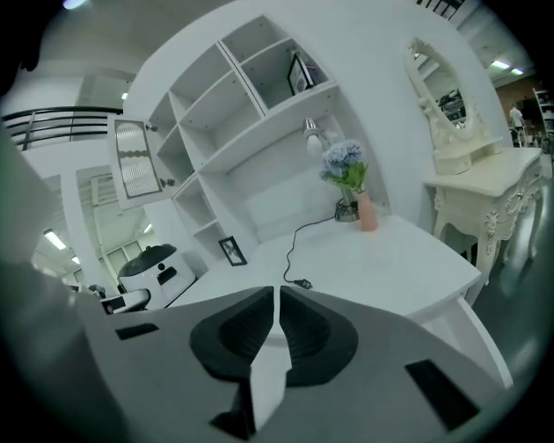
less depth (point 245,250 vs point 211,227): point 245,250
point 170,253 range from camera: 87.2cm
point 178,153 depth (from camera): 73.8cm
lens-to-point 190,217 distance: 73.5cm
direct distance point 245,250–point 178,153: 81.6cm
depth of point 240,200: 80.9cm
